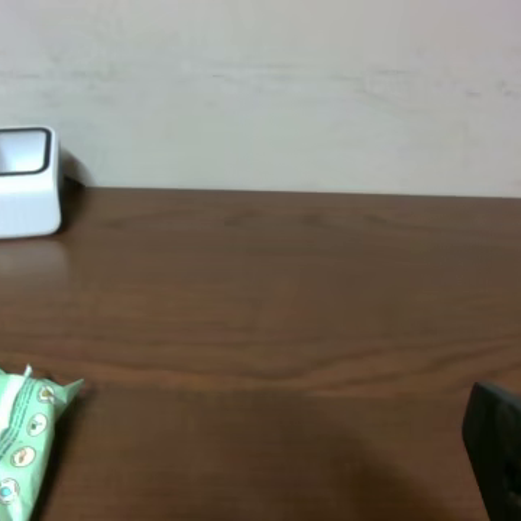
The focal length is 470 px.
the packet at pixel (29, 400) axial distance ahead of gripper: 14.1 centimeters
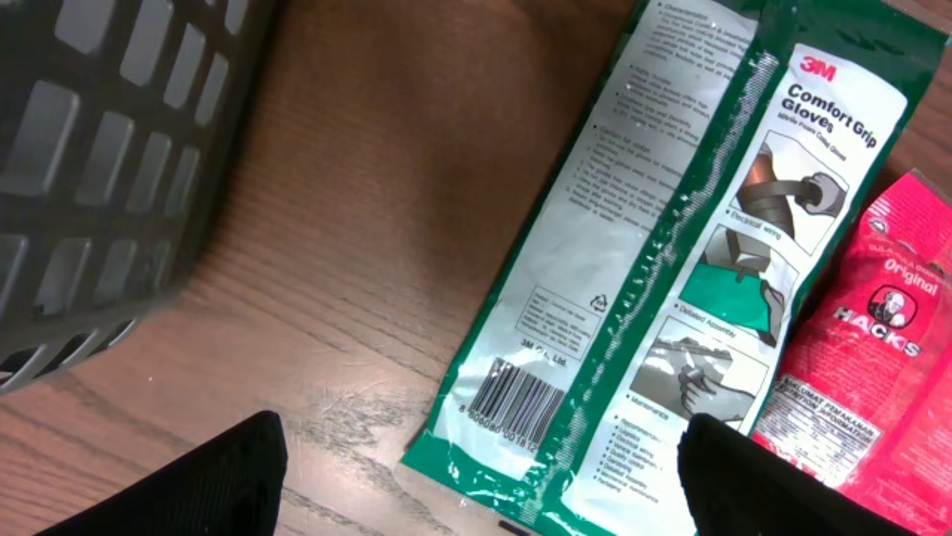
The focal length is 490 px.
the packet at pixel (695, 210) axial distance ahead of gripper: 13.6 centimeters
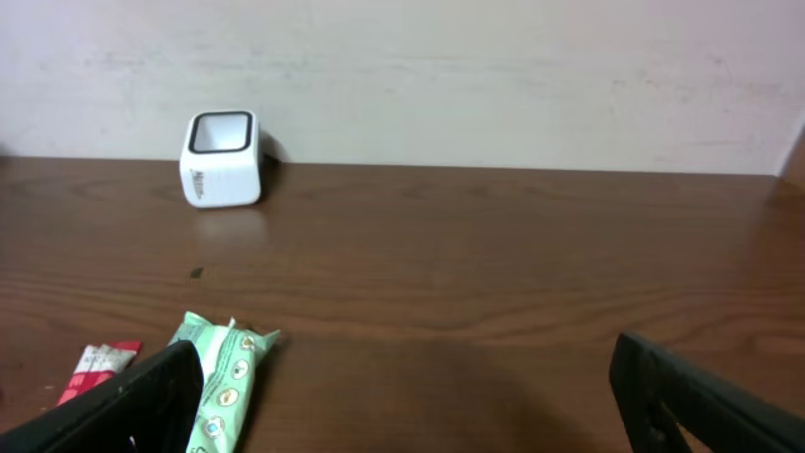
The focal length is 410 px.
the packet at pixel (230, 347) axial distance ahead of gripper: 14.1 centimeters
